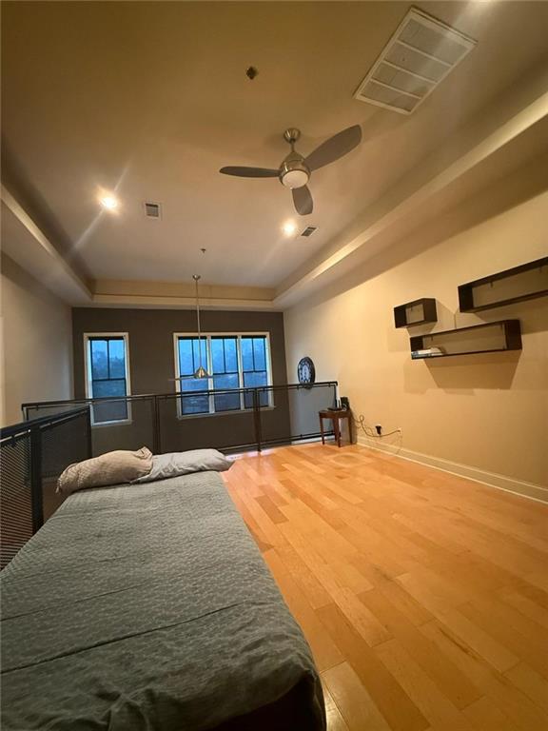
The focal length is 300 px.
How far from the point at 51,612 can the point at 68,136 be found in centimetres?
307

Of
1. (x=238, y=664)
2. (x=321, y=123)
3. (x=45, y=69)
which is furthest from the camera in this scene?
(x=321, y=123)

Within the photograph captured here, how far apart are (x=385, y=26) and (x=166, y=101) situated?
1468 mm

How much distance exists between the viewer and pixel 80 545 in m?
1.20

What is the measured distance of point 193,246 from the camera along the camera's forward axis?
4.43 metres

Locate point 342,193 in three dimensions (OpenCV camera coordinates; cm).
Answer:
(77, -194, 334)

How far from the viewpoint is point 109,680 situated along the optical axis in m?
0.66

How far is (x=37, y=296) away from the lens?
4.14m

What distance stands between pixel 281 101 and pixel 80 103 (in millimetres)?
1415

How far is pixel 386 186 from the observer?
3.25 metres

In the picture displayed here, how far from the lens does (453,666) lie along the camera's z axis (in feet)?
3.80

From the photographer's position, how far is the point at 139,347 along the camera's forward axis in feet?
20.3

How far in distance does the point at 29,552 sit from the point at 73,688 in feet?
2.39

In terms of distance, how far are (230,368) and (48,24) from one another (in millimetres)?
5712

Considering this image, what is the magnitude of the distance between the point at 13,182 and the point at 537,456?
17.2 ft

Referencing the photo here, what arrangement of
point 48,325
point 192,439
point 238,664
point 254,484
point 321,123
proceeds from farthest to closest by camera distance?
point 192,439 → point 48,325 → point 254,484 → point 321,123 → point 238,664

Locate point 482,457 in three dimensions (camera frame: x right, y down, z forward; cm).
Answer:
(204, 90, 289)

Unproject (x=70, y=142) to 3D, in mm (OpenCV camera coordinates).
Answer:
(-1639, -1800, 2387)

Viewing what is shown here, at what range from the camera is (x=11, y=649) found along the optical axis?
744mm

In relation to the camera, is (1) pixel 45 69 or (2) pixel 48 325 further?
(2) pixel 48 325

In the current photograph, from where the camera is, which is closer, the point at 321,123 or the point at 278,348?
the point at 321,123

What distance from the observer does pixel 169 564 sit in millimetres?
1062

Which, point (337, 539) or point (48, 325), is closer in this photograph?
point (337, 539)
